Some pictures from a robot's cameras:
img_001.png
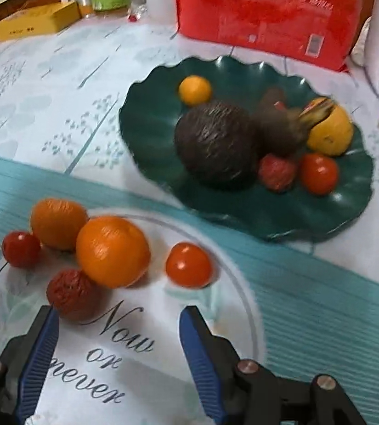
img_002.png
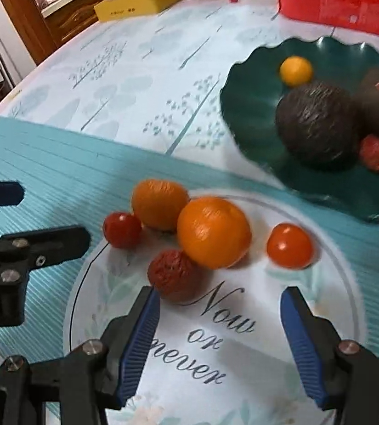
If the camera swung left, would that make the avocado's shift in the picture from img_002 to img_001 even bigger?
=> no
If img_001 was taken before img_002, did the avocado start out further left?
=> yes
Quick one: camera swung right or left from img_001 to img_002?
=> left
